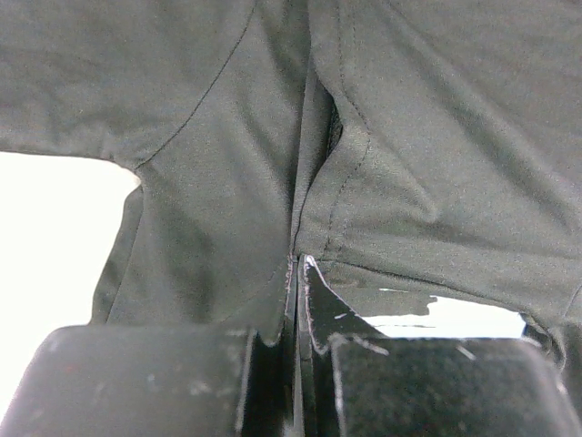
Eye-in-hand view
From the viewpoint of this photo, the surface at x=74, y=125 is 15.7 centimeters away.
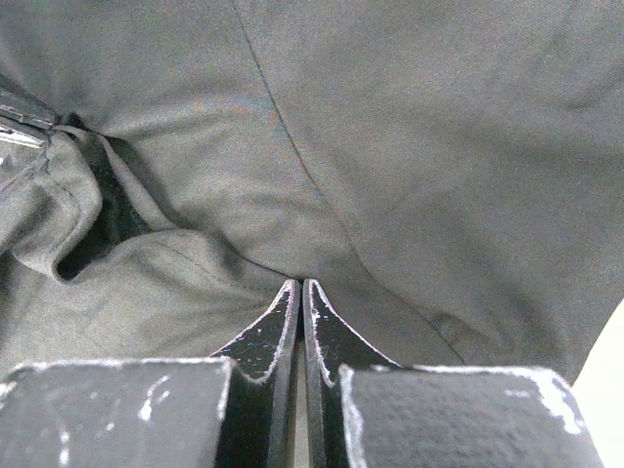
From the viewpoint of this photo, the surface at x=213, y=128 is 13.9 centimeters away.
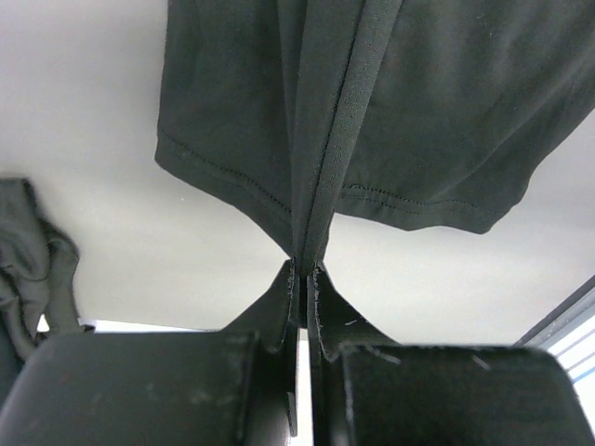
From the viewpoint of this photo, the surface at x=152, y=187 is 21.5 centimeters away.
